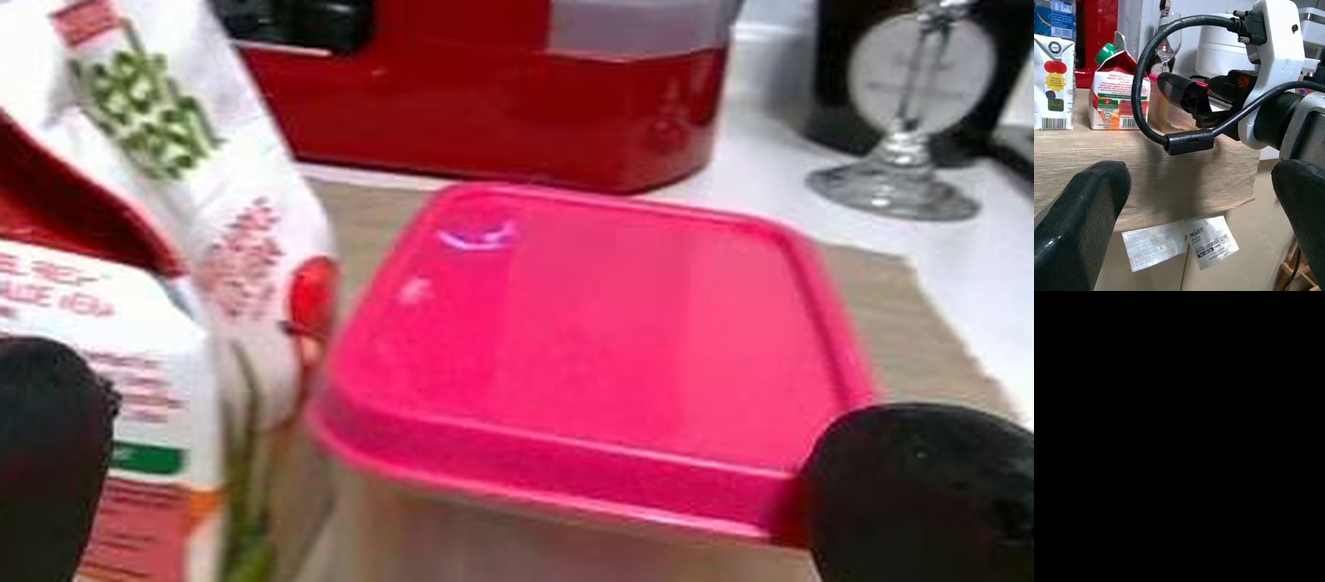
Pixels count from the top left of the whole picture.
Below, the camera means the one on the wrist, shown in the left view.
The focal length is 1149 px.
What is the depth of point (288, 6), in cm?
43.7
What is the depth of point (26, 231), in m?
0.14
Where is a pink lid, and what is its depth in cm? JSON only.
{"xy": [591, 344], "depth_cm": 13.5}
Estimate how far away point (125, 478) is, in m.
0.15
